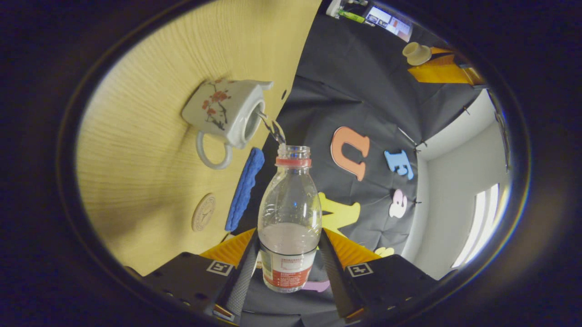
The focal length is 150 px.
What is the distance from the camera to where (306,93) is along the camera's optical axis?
0.92 metres

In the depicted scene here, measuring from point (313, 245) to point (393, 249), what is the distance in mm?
1259

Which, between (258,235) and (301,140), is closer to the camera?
(258,235)

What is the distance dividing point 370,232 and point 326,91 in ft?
3.82

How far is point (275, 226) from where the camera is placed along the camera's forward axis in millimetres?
111

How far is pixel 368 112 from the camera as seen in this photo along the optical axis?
3.326ft

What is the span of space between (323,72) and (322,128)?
47.5 centimetres

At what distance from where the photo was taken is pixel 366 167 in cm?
90.7

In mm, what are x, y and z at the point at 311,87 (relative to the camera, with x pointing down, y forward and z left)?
(-650, 906, -141)

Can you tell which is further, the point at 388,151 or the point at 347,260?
the point at 388,151

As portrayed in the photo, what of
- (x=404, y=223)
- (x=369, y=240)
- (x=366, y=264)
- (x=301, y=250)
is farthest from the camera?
(x=404, y=223)

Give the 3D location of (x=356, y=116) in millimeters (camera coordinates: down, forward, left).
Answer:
(-430, 970, -485)

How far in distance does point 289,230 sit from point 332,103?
1066 millimetres

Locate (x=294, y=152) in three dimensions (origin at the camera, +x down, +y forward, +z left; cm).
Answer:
(-1.4, 12.1, -0.2)

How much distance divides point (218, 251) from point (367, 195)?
944mm

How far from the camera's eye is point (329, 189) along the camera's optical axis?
782 millimetres

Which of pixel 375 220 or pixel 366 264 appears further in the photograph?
pixel 375 220

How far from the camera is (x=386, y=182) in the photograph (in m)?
0.94

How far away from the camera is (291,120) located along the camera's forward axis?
32.99 inches

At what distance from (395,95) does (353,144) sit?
1.982ft

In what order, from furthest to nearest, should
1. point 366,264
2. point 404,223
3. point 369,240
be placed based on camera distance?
1. point 404,223
2. point 369,240
3. point 366,264

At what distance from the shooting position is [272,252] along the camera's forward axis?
0.11 metres

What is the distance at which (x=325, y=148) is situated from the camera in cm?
83.7
